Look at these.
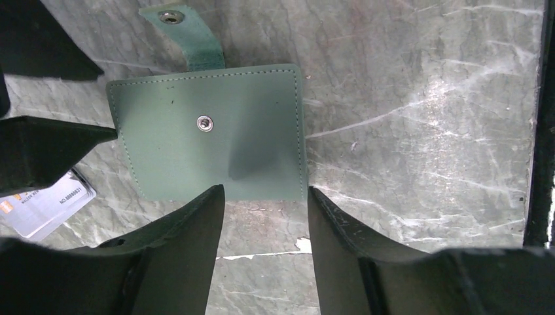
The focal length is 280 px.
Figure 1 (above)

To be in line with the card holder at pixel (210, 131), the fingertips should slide 30 mm left.
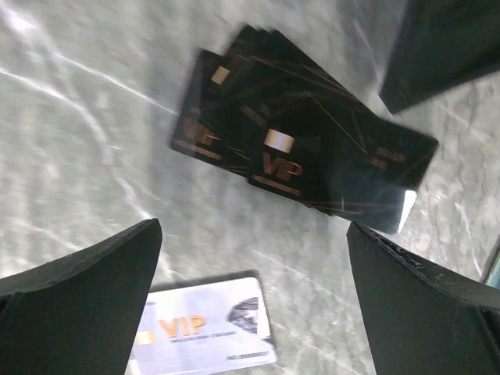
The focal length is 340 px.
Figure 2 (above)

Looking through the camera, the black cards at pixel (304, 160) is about 175 mm away.
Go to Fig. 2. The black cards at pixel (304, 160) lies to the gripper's right.
